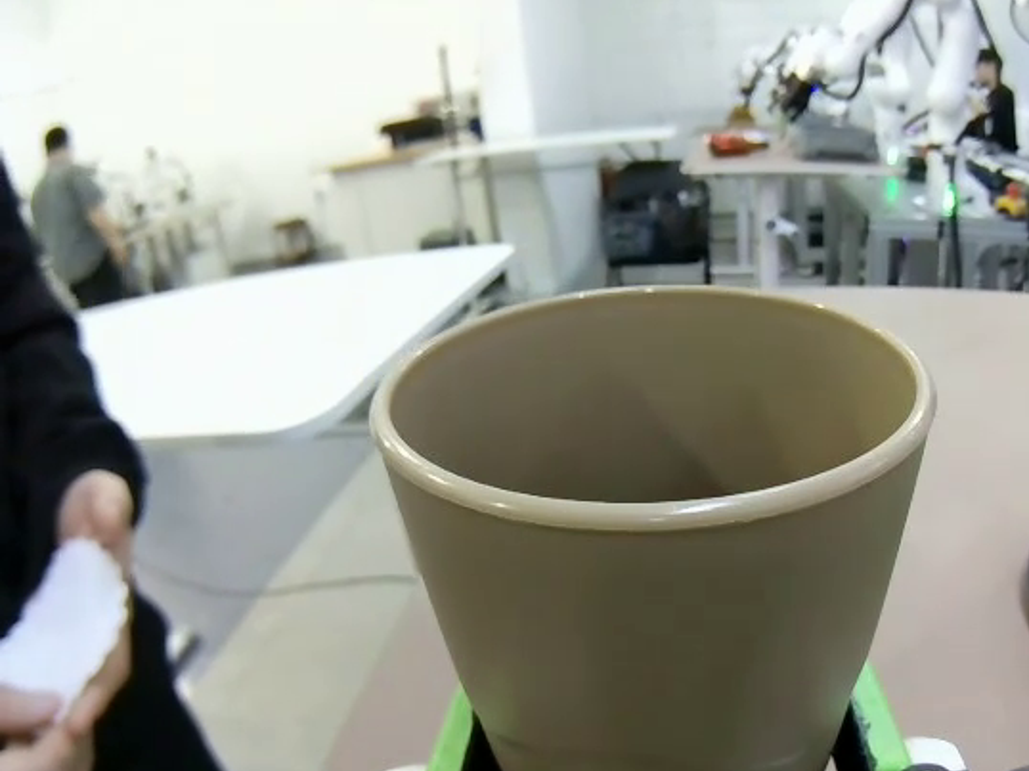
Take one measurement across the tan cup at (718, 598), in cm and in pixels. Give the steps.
Real size: about 5.8 cm
Opposite edges: (431, 598), (882, 598)
Size in pixels = 882 - 431 = 451 px
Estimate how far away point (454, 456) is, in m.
0.11
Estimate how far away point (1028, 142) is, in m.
1.76
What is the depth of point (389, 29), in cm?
371.2
